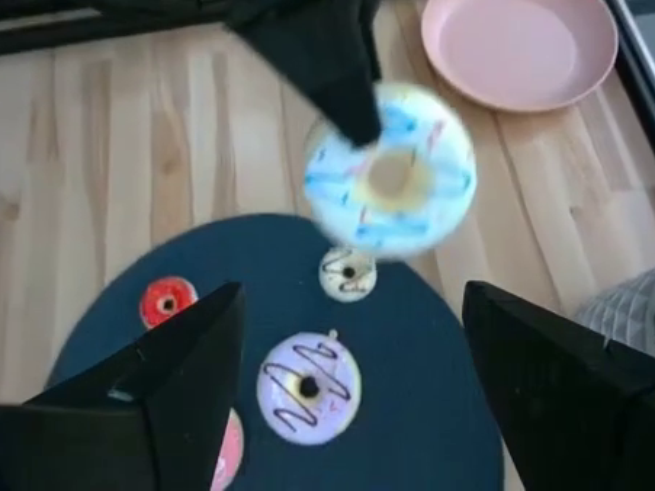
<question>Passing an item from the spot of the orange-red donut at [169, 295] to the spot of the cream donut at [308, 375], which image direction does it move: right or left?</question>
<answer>Right</answer>
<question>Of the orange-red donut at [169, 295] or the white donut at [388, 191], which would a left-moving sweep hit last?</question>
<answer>The orange-red donut</answer>
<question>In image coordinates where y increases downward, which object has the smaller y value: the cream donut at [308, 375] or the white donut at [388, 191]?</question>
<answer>The white donut</answer>
